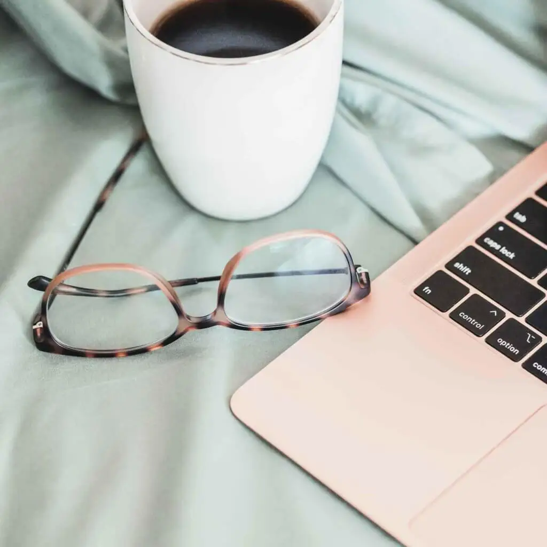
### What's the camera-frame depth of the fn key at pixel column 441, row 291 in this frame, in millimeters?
~417 millimeters.

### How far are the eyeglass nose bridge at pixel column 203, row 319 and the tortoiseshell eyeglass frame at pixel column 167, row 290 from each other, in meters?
~0.018 meters.

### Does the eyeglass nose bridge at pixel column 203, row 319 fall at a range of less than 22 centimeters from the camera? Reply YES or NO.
NO.

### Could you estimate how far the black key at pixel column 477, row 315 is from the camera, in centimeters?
~41.0 centimeters.

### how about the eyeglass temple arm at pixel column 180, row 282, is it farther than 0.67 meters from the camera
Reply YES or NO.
NO.

